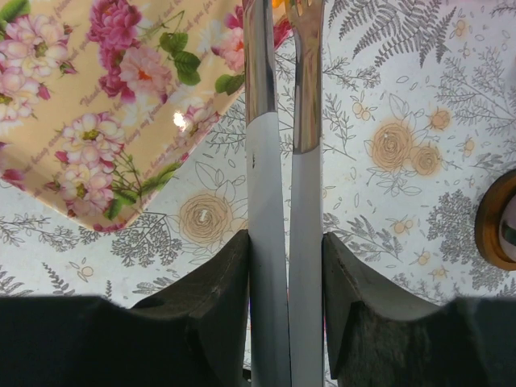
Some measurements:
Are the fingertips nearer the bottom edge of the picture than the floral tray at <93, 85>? yes
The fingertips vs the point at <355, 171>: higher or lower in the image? lower
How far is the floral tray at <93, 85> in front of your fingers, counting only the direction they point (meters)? 0.118 m
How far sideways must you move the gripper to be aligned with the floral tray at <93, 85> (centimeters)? 12.6 cm left
